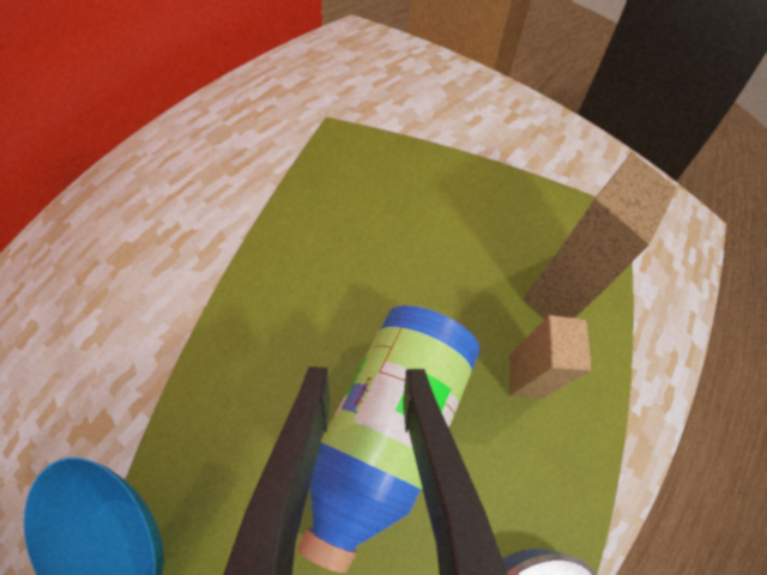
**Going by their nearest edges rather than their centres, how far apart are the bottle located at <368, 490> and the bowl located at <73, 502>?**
8 cm

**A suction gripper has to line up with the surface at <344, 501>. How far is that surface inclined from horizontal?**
32°

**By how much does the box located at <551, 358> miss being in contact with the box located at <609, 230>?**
3 cm

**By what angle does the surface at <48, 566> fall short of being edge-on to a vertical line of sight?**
17°

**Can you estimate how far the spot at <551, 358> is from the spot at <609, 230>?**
8 cm

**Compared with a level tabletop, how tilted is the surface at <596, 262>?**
90°

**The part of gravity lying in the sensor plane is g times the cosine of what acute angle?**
62°

